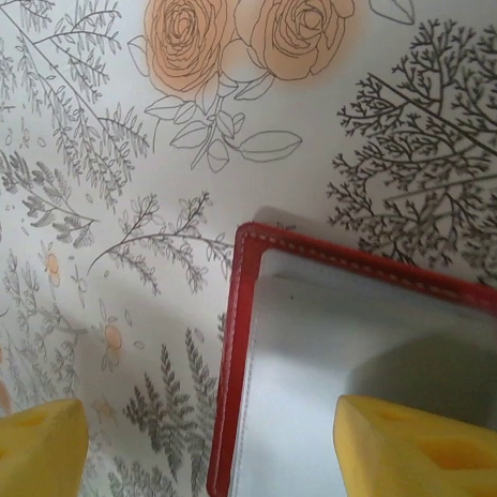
Relative to the camera, the red card holder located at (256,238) sits at a depth of 118mm.
According to the wrist camera, the red card holder sits relative to the claw's center line at 27mm up.
For alignment with the red card holder, the direction of travel is right.
